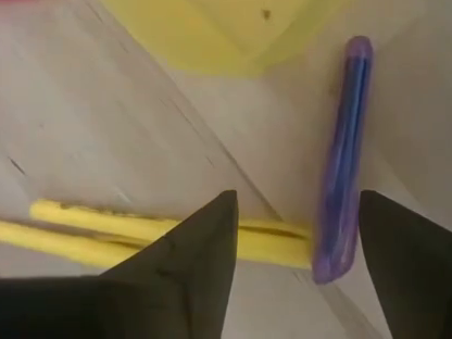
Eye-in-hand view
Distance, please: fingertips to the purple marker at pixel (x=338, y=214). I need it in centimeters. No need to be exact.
roughly 3 cm
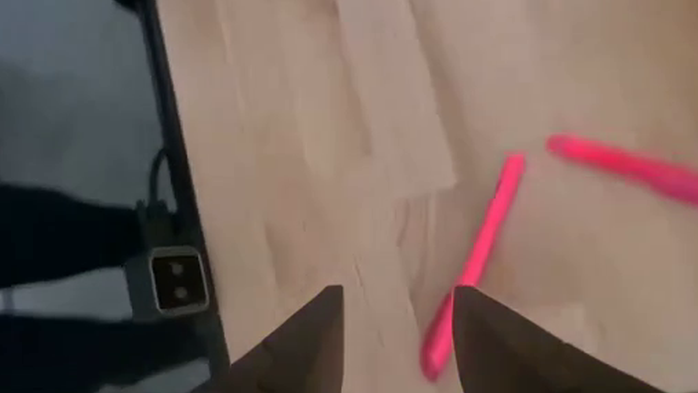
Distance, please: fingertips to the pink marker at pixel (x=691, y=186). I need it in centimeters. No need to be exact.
roughly 18 cm
